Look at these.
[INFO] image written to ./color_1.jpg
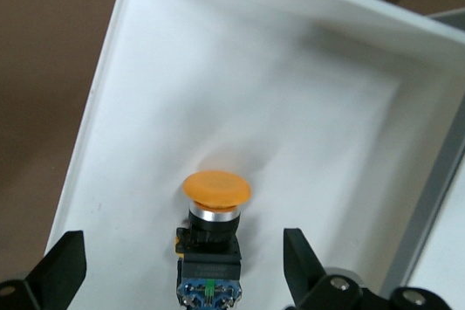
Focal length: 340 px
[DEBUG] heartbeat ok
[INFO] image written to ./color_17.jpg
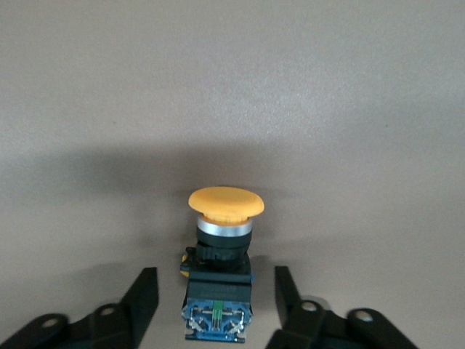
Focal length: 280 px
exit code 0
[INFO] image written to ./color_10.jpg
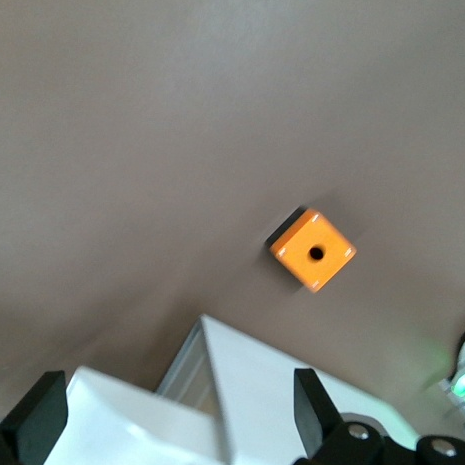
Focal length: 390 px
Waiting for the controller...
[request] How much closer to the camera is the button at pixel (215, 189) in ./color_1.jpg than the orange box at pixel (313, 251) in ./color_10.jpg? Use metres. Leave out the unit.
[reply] 0.319
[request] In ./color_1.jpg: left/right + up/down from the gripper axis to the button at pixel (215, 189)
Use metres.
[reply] right 0.016, then up 0.017
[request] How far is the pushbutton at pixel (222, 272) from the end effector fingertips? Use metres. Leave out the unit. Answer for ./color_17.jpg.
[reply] 0.025
